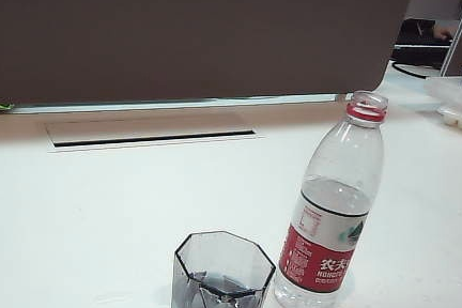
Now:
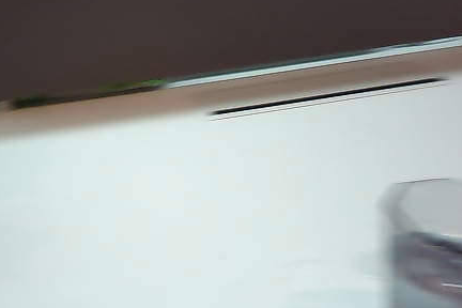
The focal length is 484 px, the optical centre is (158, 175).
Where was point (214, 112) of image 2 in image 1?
[56, 144]
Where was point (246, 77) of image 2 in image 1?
[92, 111]
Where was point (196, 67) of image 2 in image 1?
[44, 98]
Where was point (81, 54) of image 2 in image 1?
out of view
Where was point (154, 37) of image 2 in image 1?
[3, 65]
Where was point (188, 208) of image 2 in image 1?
[19, 239]
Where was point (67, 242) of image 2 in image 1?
out of view
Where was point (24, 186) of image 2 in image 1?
out of view
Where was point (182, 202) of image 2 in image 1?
[14, 233]
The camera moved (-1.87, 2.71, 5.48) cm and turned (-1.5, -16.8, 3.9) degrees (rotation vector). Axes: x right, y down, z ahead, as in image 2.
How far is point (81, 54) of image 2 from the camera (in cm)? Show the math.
Match in image 1: out of view, so can't triangulate
Depth ~ 76.7 cm
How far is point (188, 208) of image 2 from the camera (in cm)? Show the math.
Match in image 1: (19, 239)
Lens distortion: small
With the camera's turn undone = (19, 239) rotated by (1.5, 16.8, -3.9) degrees = (169, 228)
Disparity in y = 228 - 208 = 20 px
Pixels from centre = 228 - 175 = 53 px
Depth = (focal length * move down - pixels from centre * move ahead) / disparity = (484 * 2.71 - 53 * 5.48) / 20 = (1311.64 - 290.44) / 20 = 1021.2 / 20 = 51.1 cm
